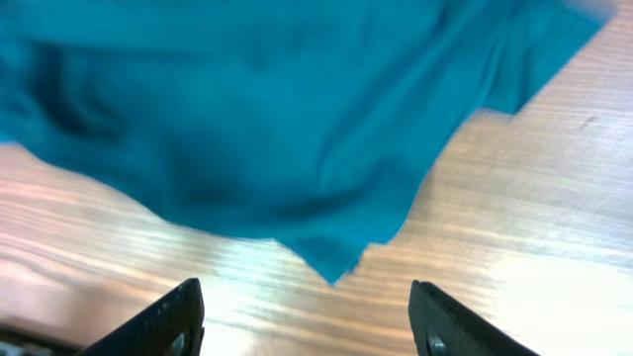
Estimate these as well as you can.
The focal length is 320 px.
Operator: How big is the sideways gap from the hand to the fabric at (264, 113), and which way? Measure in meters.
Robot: left 0.040 meters
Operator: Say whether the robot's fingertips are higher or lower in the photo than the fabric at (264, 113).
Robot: lower
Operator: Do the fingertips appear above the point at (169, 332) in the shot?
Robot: yes
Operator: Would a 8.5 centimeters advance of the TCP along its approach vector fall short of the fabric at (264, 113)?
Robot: yes
